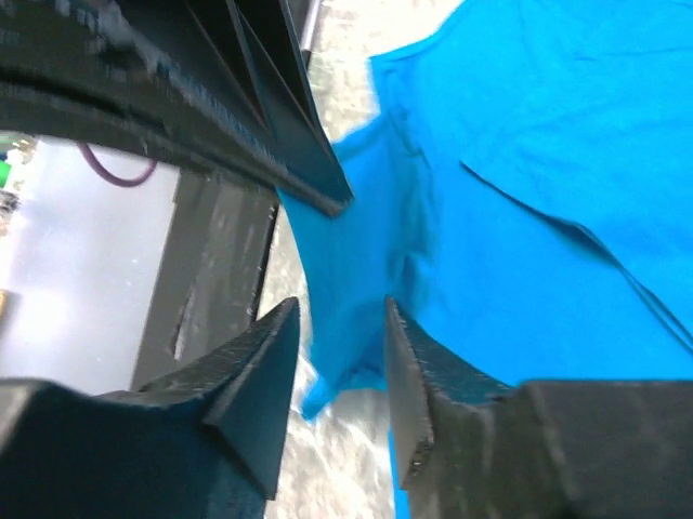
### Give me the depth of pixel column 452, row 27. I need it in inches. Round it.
11 in.

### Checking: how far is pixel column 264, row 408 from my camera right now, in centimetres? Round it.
10 cm.

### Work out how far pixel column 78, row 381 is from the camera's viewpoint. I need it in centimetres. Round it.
40 cm.

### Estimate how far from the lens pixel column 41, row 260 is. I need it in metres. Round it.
0.50 m.

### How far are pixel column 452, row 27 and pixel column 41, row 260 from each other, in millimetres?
514 mm.

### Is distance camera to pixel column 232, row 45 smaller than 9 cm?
No.

